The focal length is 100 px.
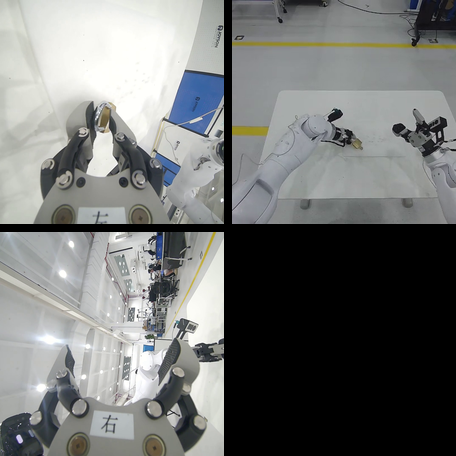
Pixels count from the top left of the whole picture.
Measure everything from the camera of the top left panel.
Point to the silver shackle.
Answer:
(98, 113)

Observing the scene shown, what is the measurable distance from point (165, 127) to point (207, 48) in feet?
7.860

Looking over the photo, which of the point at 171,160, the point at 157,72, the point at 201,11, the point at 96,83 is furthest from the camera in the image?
the point at 171,160

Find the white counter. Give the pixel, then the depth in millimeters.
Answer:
(74, 53), 101 millimeters

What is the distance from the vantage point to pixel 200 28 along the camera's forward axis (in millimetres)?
2005

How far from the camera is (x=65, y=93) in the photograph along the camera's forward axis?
0.111 metres

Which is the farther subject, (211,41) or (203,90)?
(203,90)

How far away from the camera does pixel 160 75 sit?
288 millimetres

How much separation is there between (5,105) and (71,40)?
0.085 metres

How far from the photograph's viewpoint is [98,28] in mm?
109

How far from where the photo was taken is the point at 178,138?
3192mm

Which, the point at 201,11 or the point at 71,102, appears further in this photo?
the point at 201,11

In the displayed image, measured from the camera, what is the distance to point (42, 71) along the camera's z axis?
87mm

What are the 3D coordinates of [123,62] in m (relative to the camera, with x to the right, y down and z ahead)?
(0.019, -0.078, 0.159)

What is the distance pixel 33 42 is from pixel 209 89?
10.579 ft

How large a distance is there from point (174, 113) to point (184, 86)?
783 millimetres

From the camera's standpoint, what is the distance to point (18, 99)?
8.2 cm

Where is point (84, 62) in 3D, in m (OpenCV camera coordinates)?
(-0.031, -0.057, 0.113)

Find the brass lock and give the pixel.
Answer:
(105, 119)

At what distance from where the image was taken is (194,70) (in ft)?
7.819
